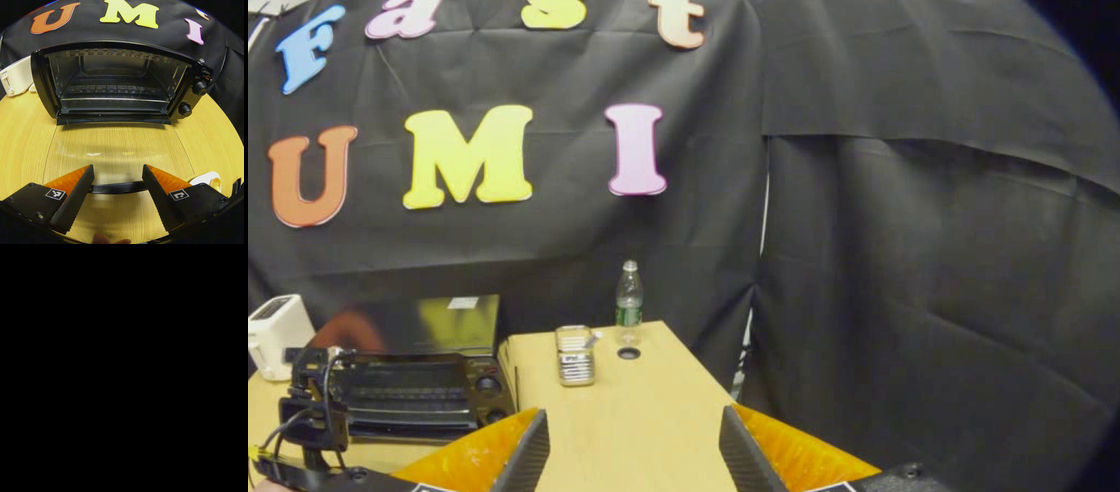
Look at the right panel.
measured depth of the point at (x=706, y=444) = 44.0 cm
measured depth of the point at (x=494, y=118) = 75.9 cm
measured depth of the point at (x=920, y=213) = 67.6 cm
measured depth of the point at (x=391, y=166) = 63.0 cm
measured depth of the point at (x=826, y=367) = 91.6 cm
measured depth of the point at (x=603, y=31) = 85.5 cm
